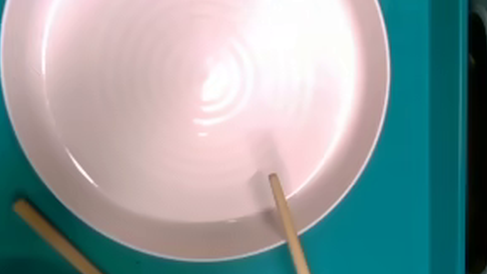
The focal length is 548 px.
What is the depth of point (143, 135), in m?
0.279
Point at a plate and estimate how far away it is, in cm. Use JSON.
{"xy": [197, 76], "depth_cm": 27.9}
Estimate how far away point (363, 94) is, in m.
0.293
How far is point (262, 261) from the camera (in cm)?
31.0
